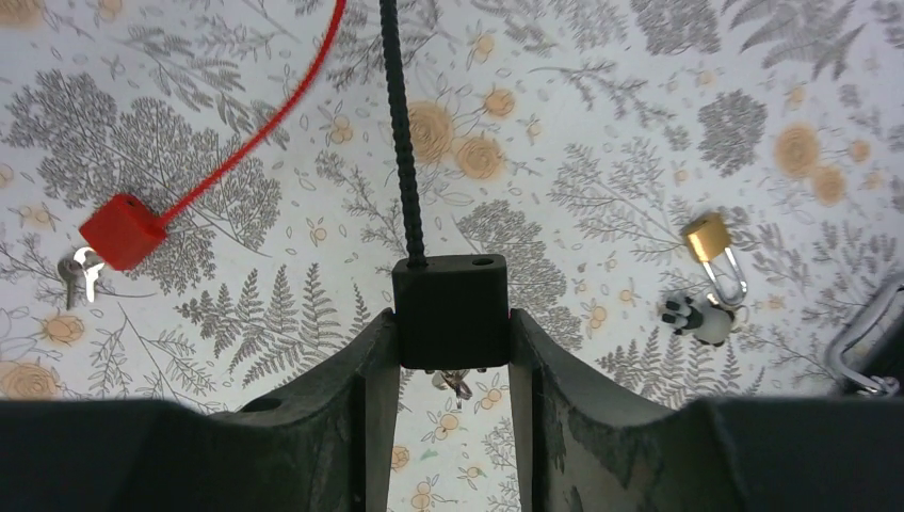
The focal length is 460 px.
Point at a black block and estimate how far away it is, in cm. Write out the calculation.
Position in the image: (453, 292)
Edges: (396, 314), (508, 310)
Apparent size = sqrt((508 - 396)**2 + (314 - 310)**2) = 112 px
Physical size ~ 3.2 cm
Depth = focal length * physical size / apparent size = 460 * 3.2 / 112 = 13.1 cm
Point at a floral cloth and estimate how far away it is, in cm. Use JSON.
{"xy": [616, 116], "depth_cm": 32.3}
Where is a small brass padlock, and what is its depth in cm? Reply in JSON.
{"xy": [707, 237], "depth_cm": 33.1}
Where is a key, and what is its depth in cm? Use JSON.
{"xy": [67, 267], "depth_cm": 27.1}
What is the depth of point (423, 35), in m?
0.294
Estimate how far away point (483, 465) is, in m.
0.331
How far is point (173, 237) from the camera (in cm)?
28.0
